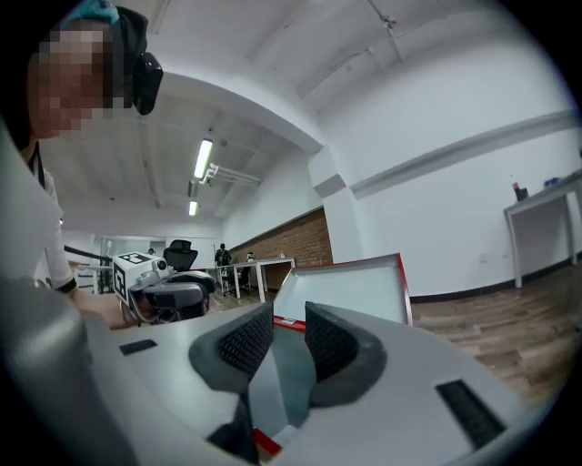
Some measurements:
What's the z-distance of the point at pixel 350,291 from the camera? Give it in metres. Roughly 0.31 m from the viewpoint.
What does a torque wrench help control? How tightly a bolt is turned
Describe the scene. A wide-angle view shows a large white room with a wood-look floor, a brick section of wall and desks along the sides. In front, two dark gripper fingers reach over a light grey table, where a white panel with red edging stands up. On the left, a person wearing headgear is next to a white device with black-and-white markers.
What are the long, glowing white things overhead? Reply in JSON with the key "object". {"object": "ceiling lights"}
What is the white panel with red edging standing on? It is standing on the light grey table.
